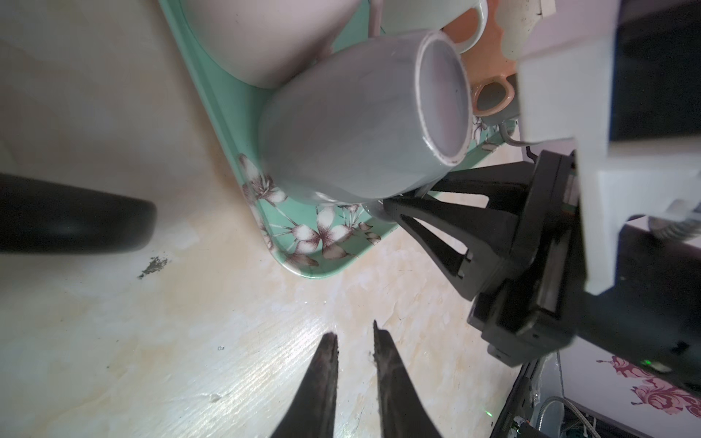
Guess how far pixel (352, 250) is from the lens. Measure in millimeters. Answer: 193 millimetres
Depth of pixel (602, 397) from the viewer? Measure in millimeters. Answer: 571 millimetres
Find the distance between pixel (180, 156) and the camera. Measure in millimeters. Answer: 136 millimetres
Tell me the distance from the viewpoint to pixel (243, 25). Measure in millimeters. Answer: 112 millimetres
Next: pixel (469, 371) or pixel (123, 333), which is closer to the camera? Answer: pixel (123, 333)
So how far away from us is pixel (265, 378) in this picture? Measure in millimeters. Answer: 163 millimetres
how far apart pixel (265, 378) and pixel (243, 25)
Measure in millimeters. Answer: 192 millimetres
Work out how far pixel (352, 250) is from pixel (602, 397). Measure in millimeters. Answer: 790 millimetres
